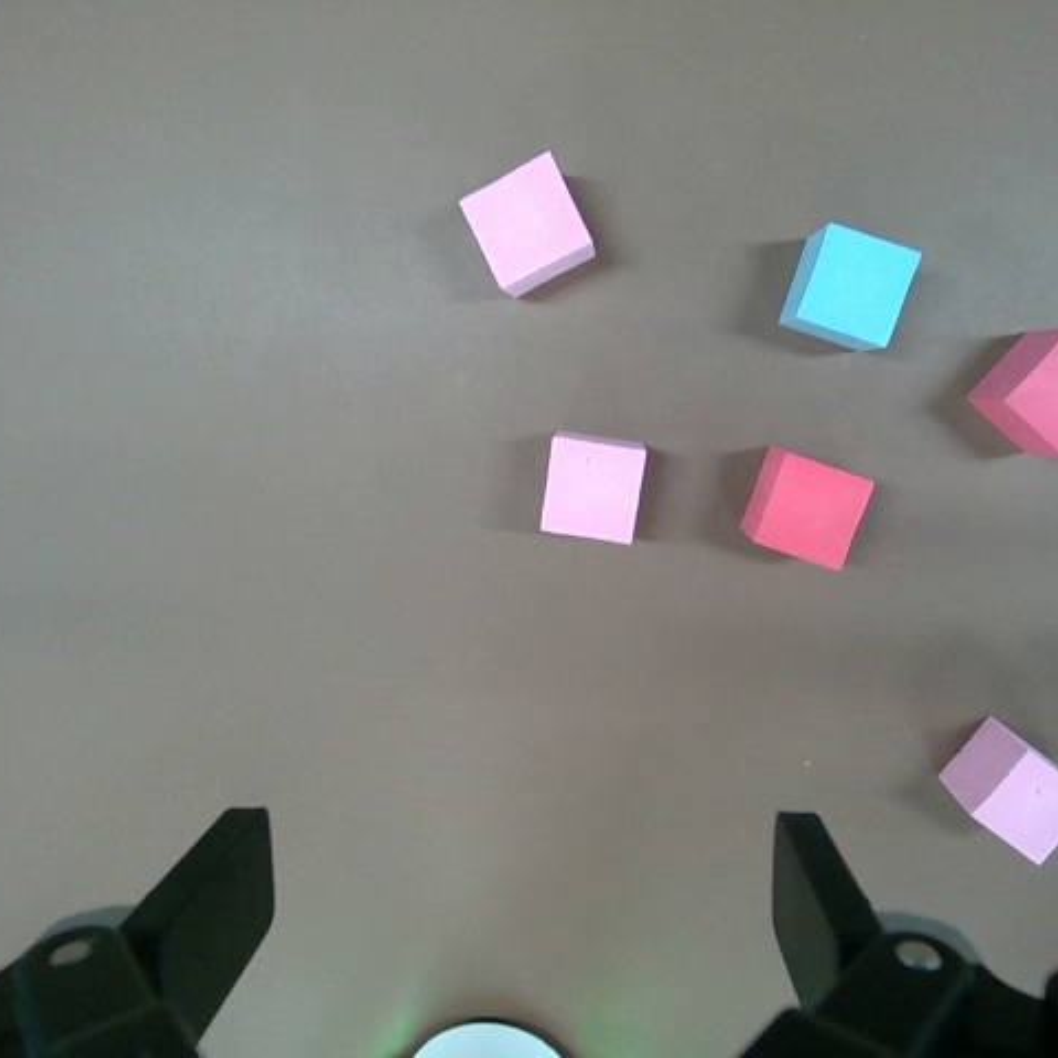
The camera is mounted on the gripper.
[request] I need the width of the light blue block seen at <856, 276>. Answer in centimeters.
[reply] About 6.7 centimeters across.
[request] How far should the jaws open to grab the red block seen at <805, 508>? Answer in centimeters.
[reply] roughly 6.8 centimeters
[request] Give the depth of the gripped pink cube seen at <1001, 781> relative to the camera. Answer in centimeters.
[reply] Somewhere near 57.0 centimeters.
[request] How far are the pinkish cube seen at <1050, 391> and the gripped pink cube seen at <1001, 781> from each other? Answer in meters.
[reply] I get 0.258 meters.
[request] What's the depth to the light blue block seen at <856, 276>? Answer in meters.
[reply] Looks like 0.516 meters.
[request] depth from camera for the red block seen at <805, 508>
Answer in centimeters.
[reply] I'd say 54.3 centimeters.
